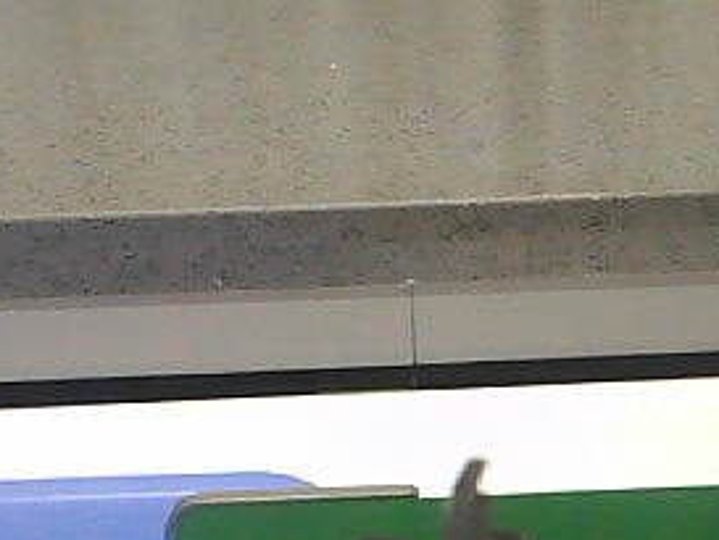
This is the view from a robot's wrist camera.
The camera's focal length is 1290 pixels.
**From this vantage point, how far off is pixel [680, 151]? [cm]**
Approx. 58.5 centimeters.

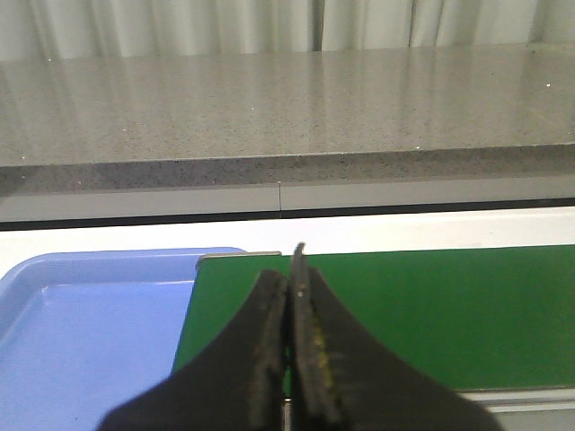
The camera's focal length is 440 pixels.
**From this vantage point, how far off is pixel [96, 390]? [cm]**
Approx. 37.4 centimeters.

